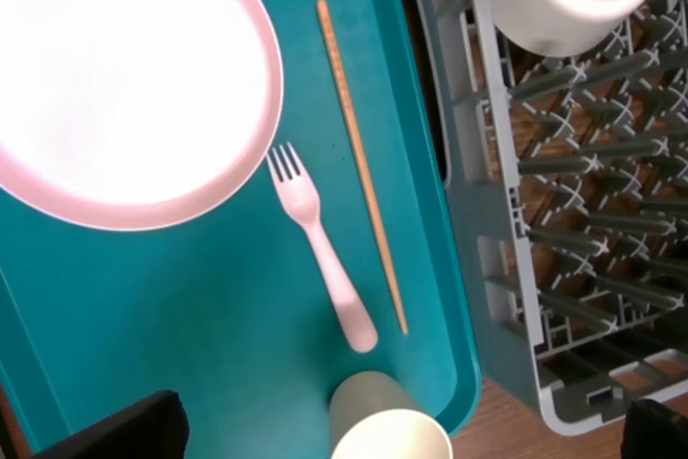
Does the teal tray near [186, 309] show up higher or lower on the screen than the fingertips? higher
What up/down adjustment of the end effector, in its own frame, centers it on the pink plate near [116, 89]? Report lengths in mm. 39 mm up
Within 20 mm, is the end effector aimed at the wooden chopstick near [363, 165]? no
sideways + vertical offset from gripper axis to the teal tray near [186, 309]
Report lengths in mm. 149 mm to the left, 99 mm down
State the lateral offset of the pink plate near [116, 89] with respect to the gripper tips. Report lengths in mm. 176 mm to the left
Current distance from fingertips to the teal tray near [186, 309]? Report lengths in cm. 26 cm
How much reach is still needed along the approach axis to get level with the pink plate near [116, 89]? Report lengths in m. 0.22 m
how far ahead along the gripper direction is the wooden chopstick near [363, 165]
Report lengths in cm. 25 cm
